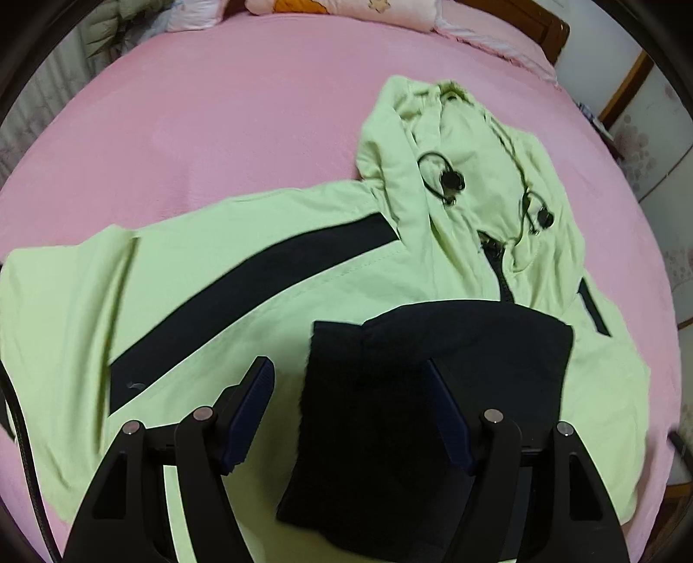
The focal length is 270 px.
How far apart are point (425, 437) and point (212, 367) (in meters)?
0.113

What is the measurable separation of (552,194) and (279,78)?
1.156 ft

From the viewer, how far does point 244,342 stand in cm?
13.0

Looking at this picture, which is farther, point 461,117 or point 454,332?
point 461,117

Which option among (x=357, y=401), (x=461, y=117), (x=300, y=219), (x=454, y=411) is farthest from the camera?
(x=461, y=117)

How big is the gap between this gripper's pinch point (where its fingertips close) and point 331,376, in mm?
11

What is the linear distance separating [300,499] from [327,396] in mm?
55

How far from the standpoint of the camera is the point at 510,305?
0.150 metres

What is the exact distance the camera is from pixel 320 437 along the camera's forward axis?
4.38 inches

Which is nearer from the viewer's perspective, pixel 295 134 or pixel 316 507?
pixel 316 507

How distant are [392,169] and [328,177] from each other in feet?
0.201

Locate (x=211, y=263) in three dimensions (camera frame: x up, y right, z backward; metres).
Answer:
(0.018, -0.078, -0.141)

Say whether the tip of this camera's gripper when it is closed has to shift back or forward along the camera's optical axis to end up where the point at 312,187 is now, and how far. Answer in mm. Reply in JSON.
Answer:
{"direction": "forward", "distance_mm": 47}

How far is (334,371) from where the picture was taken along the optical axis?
4.87 inches

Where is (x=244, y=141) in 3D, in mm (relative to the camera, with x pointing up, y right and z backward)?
(141, -94, -205)

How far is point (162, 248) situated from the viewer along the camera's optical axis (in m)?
0.144

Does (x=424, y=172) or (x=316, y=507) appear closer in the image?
(x=316, y=507)

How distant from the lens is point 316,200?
0.538 ft

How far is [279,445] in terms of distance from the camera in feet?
0.374

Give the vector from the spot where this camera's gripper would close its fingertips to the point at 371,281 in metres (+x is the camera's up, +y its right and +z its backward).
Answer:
(0.042, 0.014, -0.013)

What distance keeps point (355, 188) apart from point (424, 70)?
38.4 cm

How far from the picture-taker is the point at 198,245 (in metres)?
0.146

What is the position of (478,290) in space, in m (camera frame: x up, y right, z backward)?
(0.002, 0.087, -0.161)

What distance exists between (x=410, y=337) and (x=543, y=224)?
0.522 ft

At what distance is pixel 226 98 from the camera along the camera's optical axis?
0.770ft

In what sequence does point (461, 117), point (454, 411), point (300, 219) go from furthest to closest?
1. point (461, 117)
2. point (300, 219)
3. point (454, 411)

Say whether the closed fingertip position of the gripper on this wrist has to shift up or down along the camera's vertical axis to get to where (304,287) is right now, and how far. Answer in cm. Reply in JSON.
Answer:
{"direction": "up", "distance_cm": 3.8}
